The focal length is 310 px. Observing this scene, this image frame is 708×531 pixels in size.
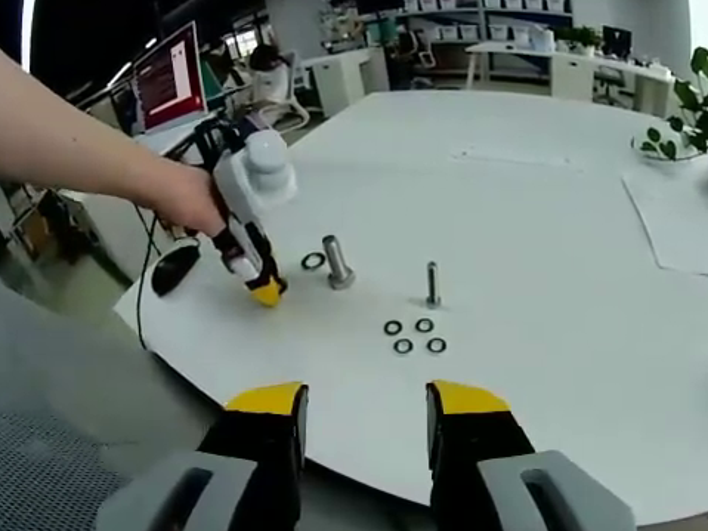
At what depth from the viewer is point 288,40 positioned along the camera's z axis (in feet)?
14.486

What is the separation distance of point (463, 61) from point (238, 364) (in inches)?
212.81

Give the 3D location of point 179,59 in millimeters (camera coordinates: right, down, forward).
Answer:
(-431, -495, 553)

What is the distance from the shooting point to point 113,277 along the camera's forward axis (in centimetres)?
204.4

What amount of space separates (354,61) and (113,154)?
393.3 cm

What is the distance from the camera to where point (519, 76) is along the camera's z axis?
149.95 inches

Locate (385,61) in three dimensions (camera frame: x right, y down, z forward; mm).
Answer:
(424, -2768, 3592)

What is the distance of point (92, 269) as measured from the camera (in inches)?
89.46

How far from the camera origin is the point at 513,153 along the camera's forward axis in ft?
1.808

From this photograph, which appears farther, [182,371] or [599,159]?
[599,159]

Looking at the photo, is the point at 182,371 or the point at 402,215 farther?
the point at 402,215

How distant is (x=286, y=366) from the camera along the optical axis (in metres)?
0.314

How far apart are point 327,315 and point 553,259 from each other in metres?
0.287

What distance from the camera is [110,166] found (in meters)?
0.193

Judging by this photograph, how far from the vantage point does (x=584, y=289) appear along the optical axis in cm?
28.9

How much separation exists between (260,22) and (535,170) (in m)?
5.960

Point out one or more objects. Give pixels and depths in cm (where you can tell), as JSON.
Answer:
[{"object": "stud", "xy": [337, 261], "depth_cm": 36.0}, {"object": "mesh chair", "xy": [24, 441]}]

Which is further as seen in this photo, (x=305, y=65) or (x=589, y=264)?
(x=305, y=65)
